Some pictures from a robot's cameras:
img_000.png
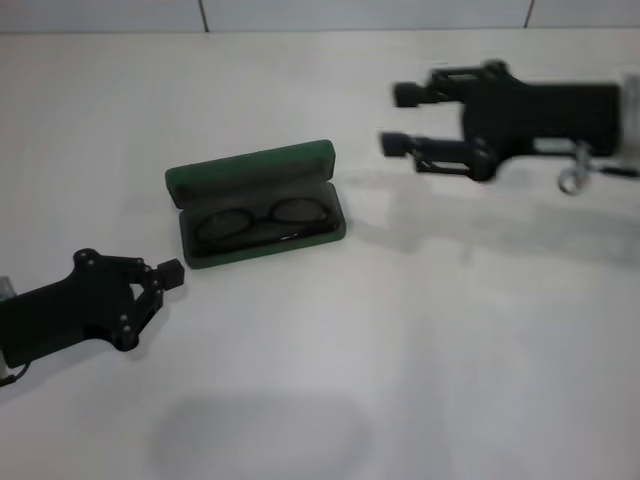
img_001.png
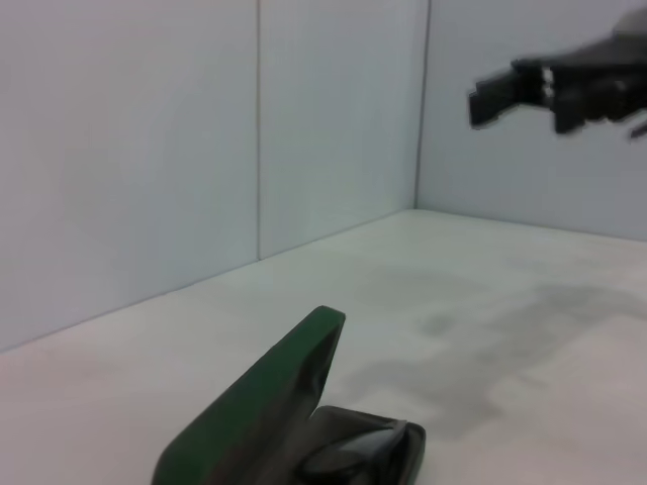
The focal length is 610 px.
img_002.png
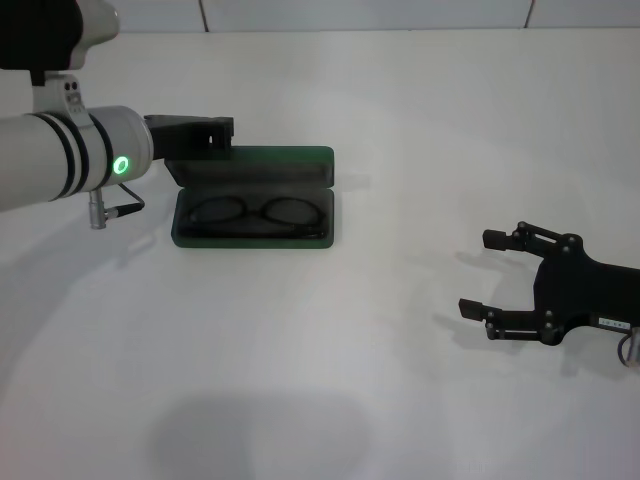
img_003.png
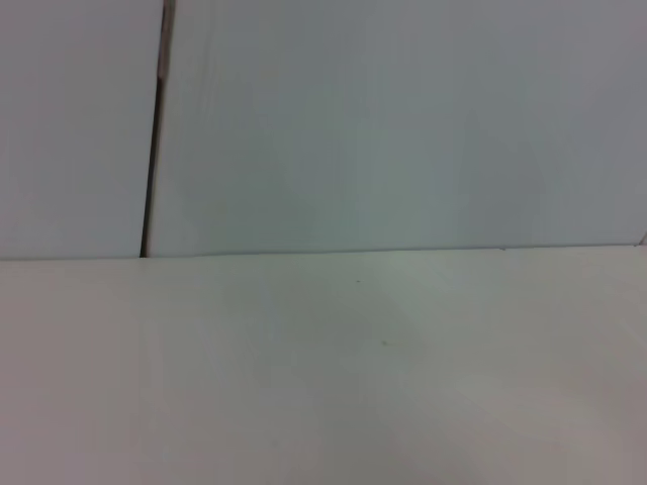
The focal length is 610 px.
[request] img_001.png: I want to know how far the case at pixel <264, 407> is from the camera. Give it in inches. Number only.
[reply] 9.7
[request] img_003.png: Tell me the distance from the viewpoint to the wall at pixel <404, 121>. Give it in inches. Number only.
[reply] 13.0
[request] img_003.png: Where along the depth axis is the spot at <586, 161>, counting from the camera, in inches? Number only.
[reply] 15.7
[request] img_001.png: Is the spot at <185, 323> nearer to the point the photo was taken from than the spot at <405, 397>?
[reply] No
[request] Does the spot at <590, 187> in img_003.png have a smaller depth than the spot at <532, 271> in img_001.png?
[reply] Yes
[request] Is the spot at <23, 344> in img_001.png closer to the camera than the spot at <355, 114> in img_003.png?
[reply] No
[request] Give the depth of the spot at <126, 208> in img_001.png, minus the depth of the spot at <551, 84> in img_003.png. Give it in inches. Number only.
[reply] 6.6
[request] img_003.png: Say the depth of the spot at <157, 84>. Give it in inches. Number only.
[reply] 11.0
